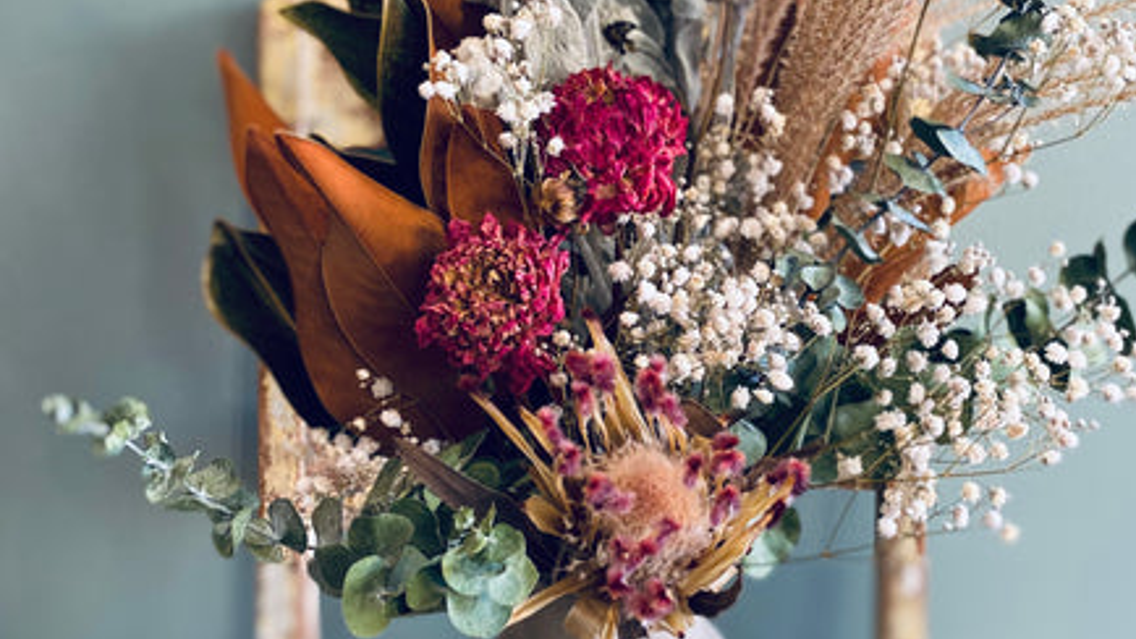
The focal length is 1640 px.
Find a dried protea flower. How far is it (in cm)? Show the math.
Position in the image: (637, 501)
Edge pixels: (590, 323), (687, 627)
Apparent span = sqrt((687 - 590)^2 + (627 - 323)^2) = 319 px
Physical span ≈ 11.4 cm
Depth = focal length * physical span / apparent span = 1640 * 11.4 / 319 = 58.6 cm
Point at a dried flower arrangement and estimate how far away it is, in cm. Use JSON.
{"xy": [731, 124], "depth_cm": 65.8}
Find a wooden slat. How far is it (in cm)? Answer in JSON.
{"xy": [278, 587], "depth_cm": 86.6}
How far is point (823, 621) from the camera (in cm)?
95.3
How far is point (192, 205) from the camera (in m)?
0.888
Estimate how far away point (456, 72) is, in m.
0.591
